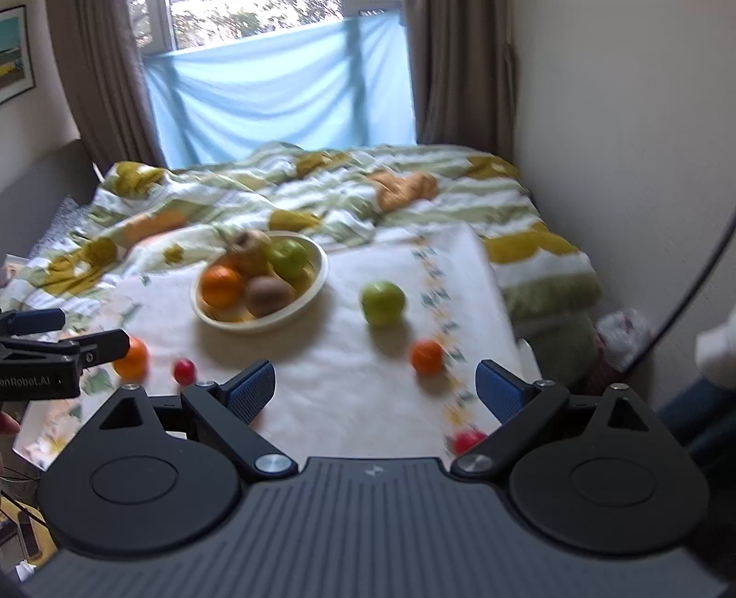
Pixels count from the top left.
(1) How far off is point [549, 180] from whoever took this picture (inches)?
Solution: Approximately 42.0in.
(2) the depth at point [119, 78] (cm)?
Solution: About 105.1cm.
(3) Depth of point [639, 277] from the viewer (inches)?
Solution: Its depth is about 25.6in.
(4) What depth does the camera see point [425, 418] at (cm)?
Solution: About 31.5cm.
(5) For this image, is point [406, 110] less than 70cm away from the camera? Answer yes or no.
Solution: no
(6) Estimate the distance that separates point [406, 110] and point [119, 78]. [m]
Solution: Approximately 1.426m.
